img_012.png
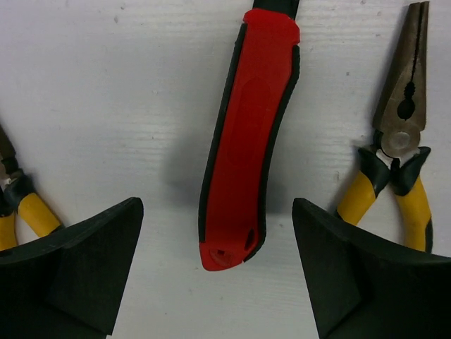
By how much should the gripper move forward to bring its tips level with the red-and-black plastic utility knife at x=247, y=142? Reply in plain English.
About 15 mm along the axis.
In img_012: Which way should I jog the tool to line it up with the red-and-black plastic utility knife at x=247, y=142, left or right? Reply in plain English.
Pretty sure it's right.
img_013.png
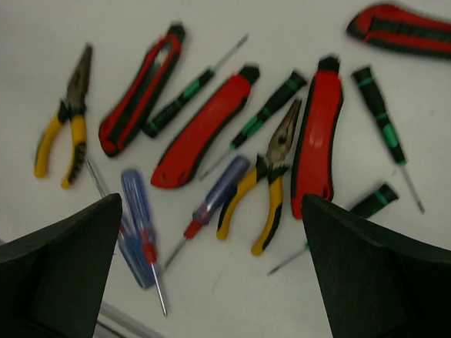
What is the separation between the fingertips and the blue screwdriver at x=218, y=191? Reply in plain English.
Around 157 mm, I'd say.
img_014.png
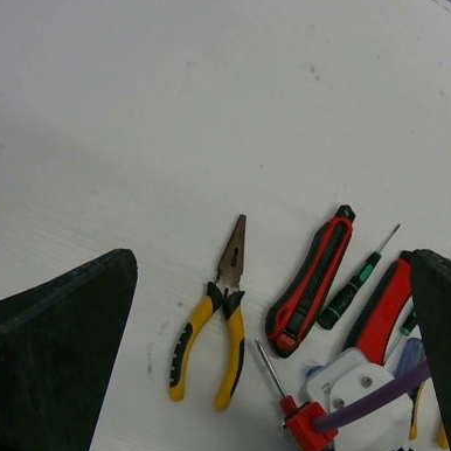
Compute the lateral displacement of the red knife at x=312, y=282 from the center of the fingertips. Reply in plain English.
27 mm to the right, roughly.
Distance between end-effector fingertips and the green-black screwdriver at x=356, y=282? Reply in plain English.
304 mm in a straight line.
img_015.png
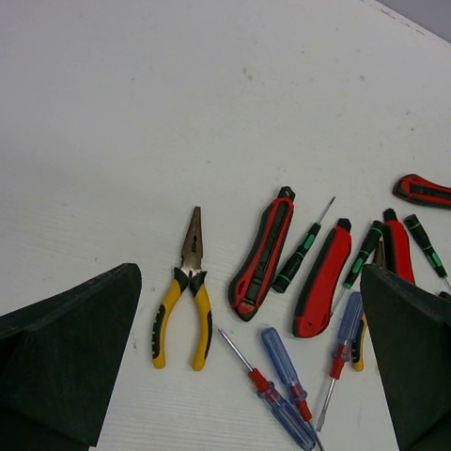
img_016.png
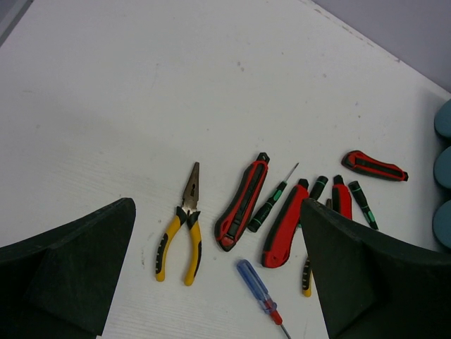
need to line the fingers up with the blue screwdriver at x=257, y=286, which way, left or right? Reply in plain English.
Right, judging by the image.
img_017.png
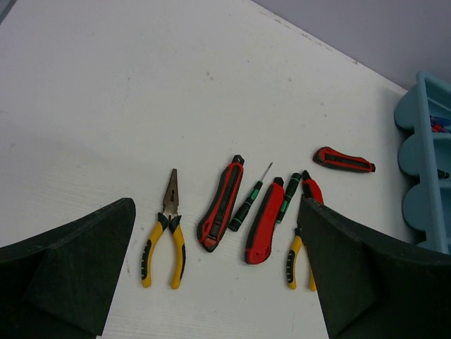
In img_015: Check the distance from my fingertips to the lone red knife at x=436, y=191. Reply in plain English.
approx 444 mm
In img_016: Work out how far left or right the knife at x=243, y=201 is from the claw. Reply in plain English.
Roughly 29 mm to the right for the knife at x=243, y=201.
